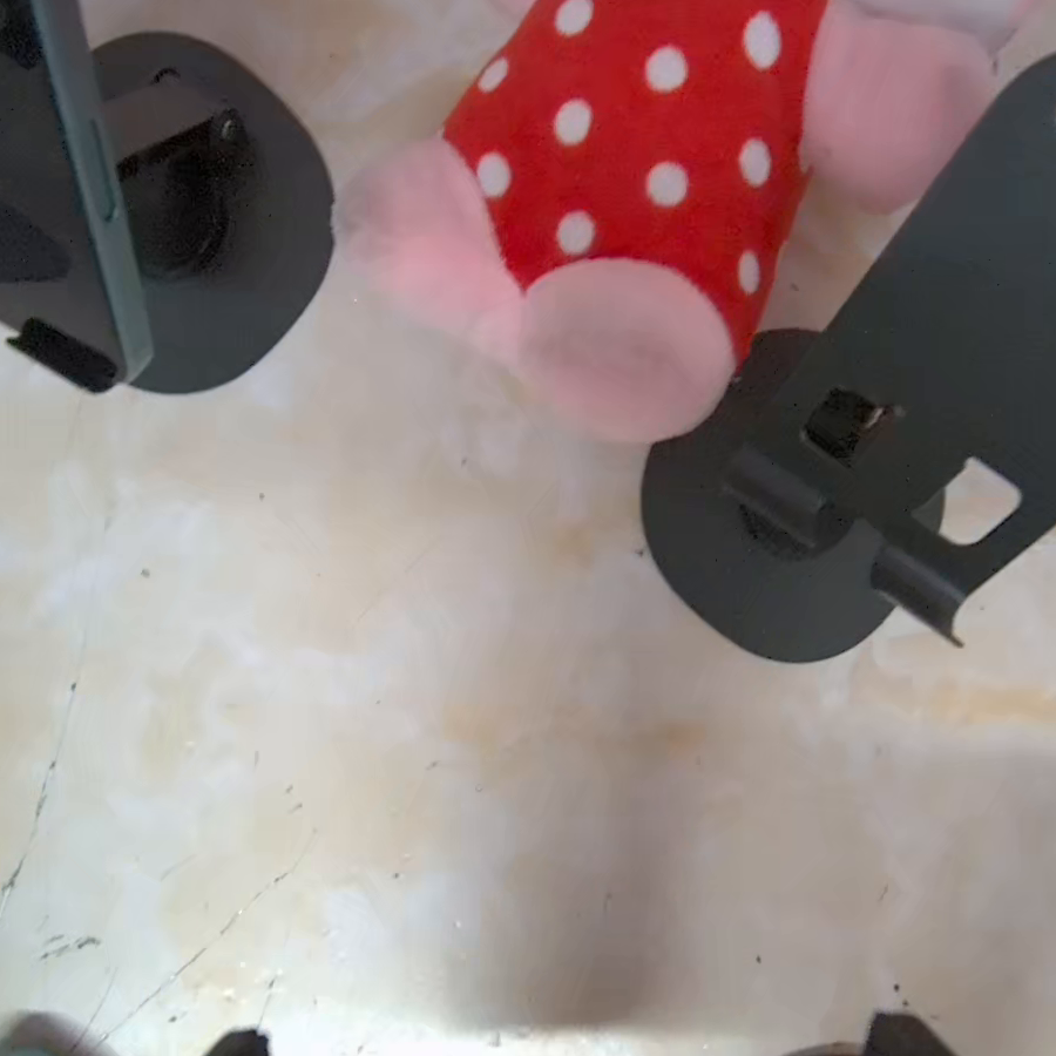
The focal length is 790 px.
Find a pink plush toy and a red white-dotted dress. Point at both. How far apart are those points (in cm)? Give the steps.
Pink plush toy: pixel (582, 229), depth ≈ 15.7 cm
Red white-dotted dress: pixel (629, 121), depth ≈ 15.2 cm
Gap in the image plane ≈ 1.9 cm
Depth gap = 15.7 - 15.2 = 0.5 cm
Distance = √(gap in the image plane² + depth gap²) = √(1.9² + 0.5²) = 2.0 cm
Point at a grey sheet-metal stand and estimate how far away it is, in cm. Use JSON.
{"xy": [1043, 326], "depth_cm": 12.9}
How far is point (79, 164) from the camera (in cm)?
12.5
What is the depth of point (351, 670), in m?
0.219
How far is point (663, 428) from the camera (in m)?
0.153
